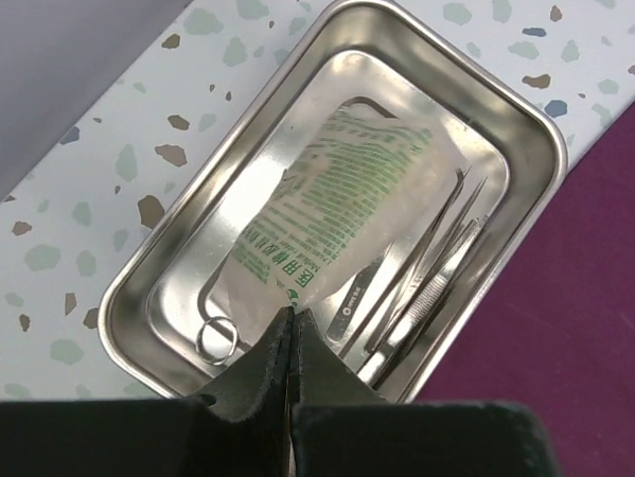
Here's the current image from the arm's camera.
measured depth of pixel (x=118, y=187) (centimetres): 25.2
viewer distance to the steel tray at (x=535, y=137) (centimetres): 23.3
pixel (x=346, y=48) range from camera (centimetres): 26.0
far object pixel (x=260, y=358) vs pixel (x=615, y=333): pixel (x=615, y=333)
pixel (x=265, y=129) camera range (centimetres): 25.4
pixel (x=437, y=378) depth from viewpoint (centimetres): 24.8
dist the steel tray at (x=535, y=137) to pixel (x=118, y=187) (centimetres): 24.8
